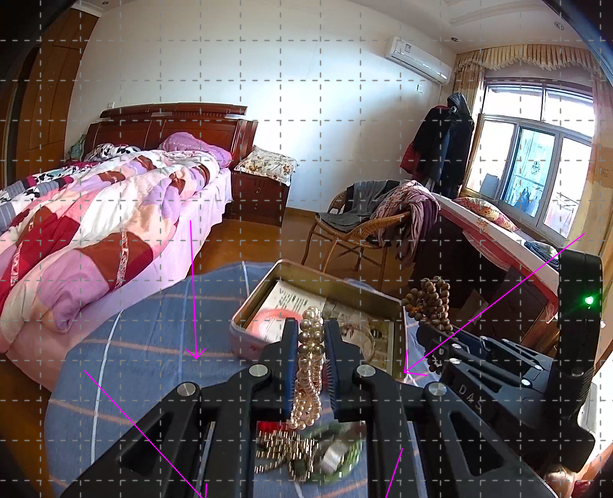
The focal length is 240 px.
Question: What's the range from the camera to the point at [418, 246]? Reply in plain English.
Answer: 44.5 in, roughly.

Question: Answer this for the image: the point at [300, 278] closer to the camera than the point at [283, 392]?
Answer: No

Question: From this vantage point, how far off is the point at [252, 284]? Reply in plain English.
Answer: 13.8 in.

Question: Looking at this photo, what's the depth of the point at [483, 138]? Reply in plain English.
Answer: About 72.3 in from the camera.

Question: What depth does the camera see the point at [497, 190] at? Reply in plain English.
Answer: The depth is 65.2 in.

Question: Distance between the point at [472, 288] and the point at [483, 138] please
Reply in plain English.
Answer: Straight line: 70.8 in.

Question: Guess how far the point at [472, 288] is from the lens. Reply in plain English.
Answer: About 59.7 in.

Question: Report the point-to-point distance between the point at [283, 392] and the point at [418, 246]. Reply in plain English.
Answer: About 47.8 in.

